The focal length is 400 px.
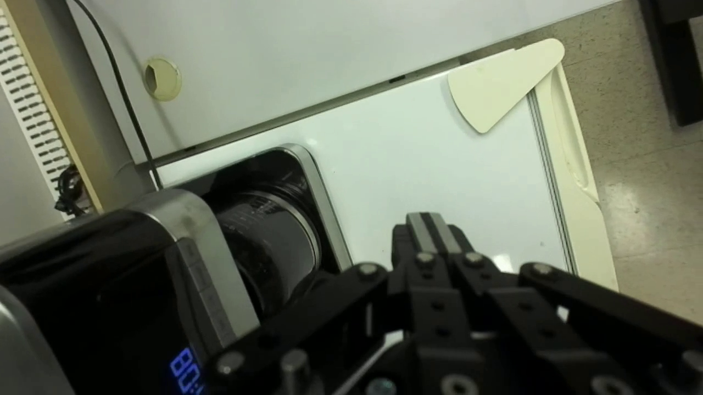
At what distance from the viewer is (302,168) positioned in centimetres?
45.1

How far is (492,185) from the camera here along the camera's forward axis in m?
0.454

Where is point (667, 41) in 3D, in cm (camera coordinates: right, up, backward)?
(85.1, 42.5, -108.9)

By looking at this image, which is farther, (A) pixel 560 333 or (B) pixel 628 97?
(B) pixel 628 97

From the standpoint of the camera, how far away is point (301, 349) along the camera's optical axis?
0.296 ft

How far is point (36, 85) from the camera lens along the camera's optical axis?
23.01 inches

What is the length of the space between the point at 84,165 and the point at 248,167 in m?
0.314

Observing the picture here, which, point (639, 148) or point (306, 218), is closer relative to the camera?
point (306, 218)

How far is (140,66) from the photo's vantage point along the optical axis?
2.252 ft

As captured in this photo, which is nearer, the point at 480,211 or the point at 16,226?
the point at 480,211

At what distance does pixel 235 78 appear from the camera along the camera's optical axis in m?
0.651

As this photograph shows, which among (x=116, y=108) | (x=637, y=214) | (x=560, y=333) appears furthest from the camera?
(x=637, y=214)

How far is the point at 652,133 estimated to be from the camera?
120.5 centimetres

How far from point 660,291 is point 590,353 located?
5.220ft

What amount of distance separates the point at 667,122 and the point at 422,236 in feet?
4.585

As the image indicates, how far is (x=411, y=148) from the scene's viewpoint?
46.8 centimetres

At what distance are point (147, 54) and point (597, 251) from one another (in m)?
0.724

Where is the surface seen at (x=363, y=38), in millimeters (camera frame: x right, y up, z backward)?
(17, 234, -587)

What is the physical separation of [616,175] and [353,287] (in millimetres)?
1413

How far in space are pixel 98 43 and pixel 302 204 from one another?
52.9 cm

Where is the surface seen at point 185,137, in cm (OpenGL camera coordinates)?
(-29.1, 10.6, -70.3)

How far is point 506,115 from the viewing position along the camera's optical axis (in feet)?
1.426

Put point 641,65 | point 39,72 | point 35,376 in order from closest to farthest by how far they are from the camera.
1. point 35,376
2. point 39,72
3. point 641,65
